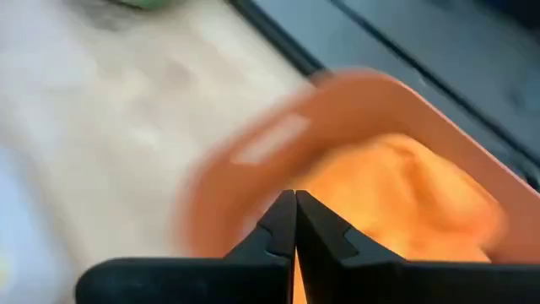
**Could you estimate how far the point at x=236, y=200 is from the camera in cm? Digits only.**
22.6

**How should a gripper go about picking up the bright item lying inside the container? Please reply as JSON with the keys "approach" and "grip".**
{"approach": "come down from above, keeping clear of the container's rim", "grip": "pinch a raised fold gently and lift slowly"}

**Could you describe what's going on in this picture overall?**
A black gripper is at the bottom of a blurry view, over an orange tub holding something bright orange and crumpled, perhaps cloth. The tub rests on a pale, mottled surface, with a grey panelled area at the upper right and a whitish object at the left edge.

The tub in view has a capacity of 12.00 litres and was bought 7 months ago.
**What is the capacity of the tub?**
12.00 litres

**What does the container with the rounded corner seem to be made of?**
Probably plastic

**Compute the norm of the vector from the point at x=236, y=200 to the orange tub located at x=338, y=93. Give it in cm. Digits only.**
11.6

